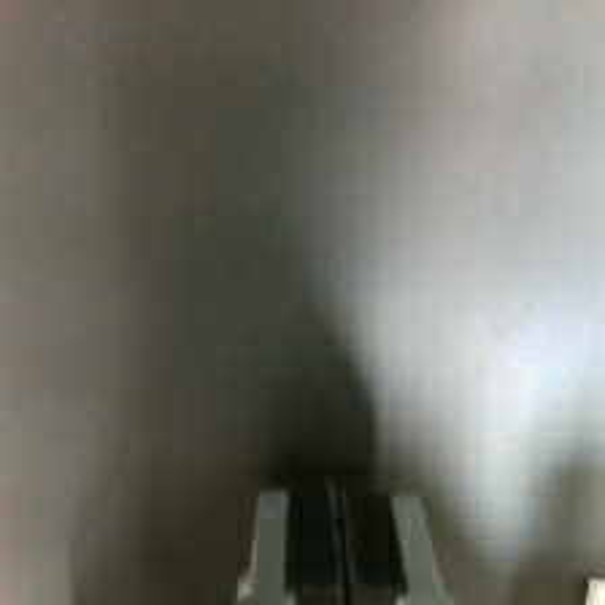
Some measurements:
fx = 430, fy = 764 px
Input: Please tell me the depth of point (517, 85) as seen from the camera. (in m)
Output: 0.076 m
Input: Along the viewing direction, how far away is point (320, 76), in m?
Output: 0.073 m
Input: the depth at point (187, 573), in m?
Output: 0.091 m
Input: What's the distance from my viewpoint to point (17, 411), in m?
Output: 0.081 m
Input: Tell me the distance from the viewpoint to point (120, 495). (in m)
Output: 0.086 m
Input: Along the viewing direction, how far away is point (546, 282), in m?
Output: 0.084 m
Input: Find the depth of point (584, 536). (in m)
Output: 0.096 m
